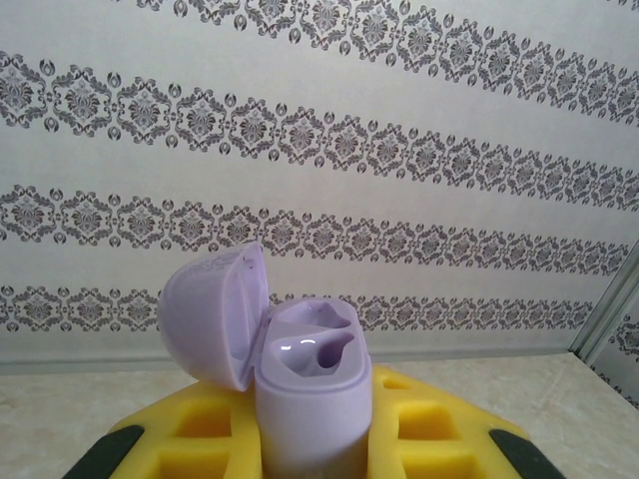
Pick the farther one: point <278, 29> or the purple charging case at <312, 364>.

Point <278, 29>.

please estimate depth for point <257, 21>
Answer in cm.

41 centimeters.

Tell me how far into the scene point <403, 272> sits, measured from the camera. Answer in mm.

628 millimeters.

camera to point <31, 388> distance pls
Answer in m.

0.48 meters.

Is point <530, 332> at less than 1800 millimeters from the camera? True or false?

True.

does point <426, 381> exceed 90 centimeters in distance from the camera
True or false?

False.

